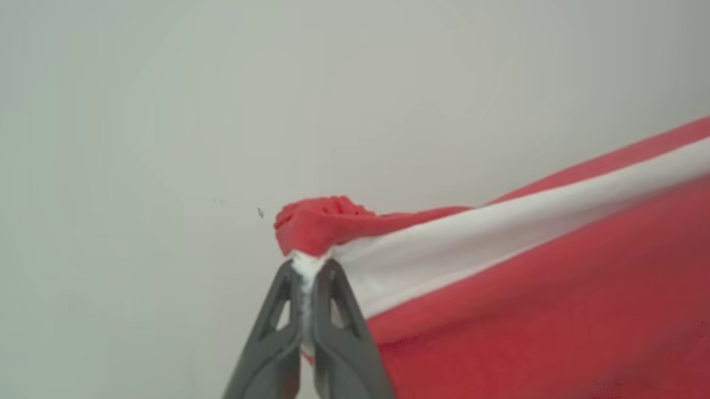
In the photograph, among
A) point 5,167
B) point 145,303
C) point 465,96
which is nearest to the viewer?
point 5,167

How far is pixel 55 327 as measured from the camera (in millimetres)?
301

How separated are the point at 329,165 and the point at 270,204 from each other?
58mm

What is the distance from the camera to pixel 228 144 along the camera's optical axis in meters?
0.330

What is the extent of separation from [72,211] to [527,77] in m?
0.394

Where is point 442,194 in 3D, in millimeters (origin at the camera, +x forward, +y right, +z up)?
(422, 79, 3)

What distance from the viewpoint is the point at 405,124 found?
1.275 ft

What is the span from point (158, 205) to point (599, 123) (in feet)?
1.426

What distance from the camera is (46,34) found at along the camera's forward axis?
26.7 cm

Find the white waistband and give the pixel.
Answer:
(584, 204)

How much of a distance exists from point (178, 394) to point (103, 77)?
0.262 metres

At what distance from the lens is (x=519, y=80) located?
42.7 cm

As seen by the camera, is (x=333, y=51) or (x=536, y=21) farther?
(x=536, y=21)

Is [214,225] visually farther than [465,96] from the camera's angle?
No

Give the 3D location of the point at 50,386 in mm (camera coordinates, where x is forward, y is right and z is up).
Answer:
(307, -241, -147)

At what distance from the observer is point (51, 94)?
0.901 feet

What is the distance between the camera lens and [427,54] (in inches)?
15.04

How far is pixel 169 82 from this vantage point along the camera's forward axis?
0.304 meters
